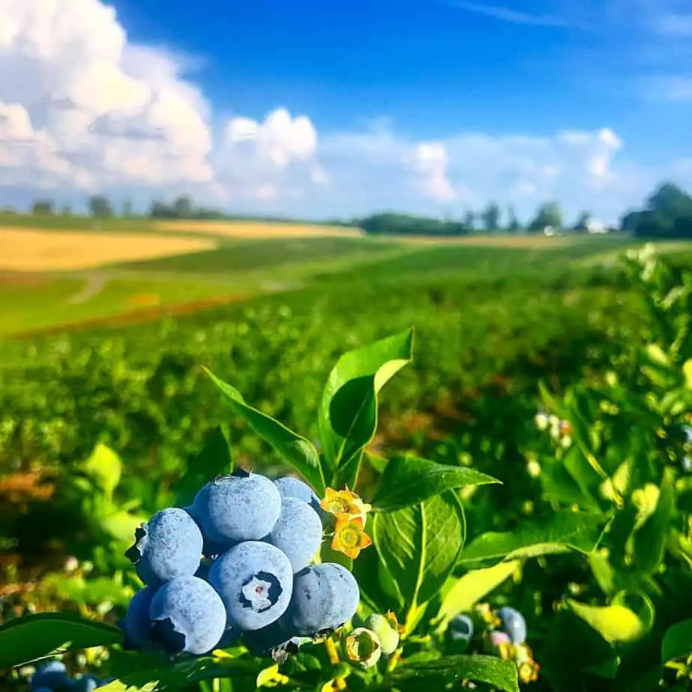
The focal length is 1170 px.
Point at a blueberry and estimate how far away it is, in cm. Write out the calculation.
Position in the image: (252, 584)
Edge pixels: (250, 541), (256, 629)
Span in the image = √((256 − 250)² + (629 − 541)²) = 88 px
True span ≈ 1.6 cm
Distance = focal length × true span ÷ span in the image = 1170 × 1.6 ÷ 88 = 21.3 cm
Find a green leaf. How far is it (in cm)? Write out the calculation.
Position in the image: (358, 400)
Edge pixels: (325, 476), (407, 329)
Span in the image = √((407 − 325)² + (476 − 329)²) = 168 px
True span ≈ 3.6 cm
Distance = focal length × true span ÷ span in the image = 1170 × 3.6 ÷ 168 = 25.1 cm
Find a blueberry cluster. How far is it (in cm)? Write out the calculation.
Position in the image: (237, 571)
Edge pixels: (135, 594), (347, 569)
Span in the image = √((347 − 135)² + (594 − 569)²) = 213 px
True span ≈ 3.8 cm
Distance = focal length × true span ÷ span in the image = 1170 × 3.8 ÷ 213 = 20.9 cm
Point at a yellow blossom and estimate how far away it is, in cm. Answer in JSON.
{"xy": [344, 504], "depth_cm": 22.3}
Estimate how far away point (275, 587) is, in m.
0.207
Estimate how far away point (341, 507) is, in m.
0.222
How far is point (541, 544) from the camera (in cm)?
25.7
